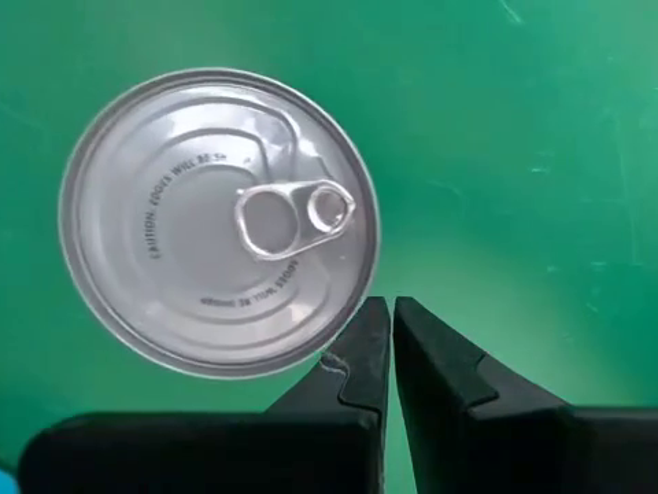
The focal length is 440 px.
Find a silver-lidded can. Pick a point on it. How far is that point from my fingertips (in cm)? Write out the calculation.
Where the fingertips would meet: pixel (395, 315), depth: about 10.9 cm
Silver-lidded can: pixel (218, 210), depth: about 13.2 cm
Ahead = object depth - fingertip depth = 13.2 - 10.9 = 2.3 cm
Right of the fingertips: about -5.1 cm
Down from the fingertips: about -2.7 cm
Distance = sqrt(ahead^2 + right^2 + down^2) = sqrt(2.3^2 + (-5.1)^2 + (-2.7)^2) = 6.2 cm
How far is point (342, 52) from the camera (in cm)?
15.3
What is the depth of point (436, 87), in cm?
15.9
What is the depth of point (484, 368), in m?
0.07
